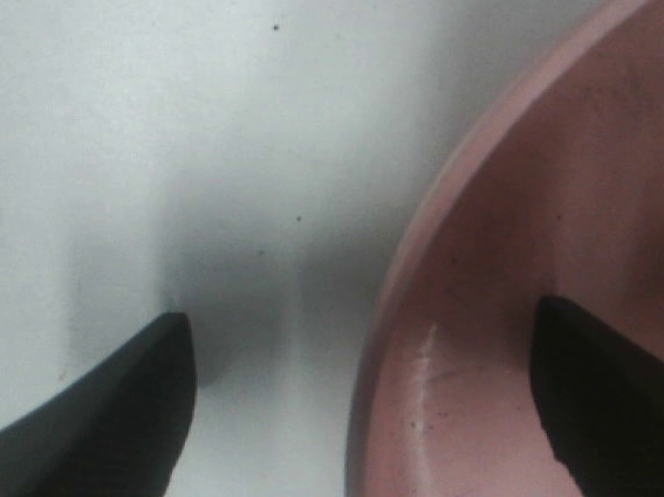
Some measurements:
Relative to the hand, does the pink plate at pixel (447,170) fall on the left or right?
a. left
b. right
b
Where does the pink plate at pixel (447,170) lie vertically with respect to the gripper's line of approach, according to the wrist camera?
a. up 4 cm
b. down 4 cm
a
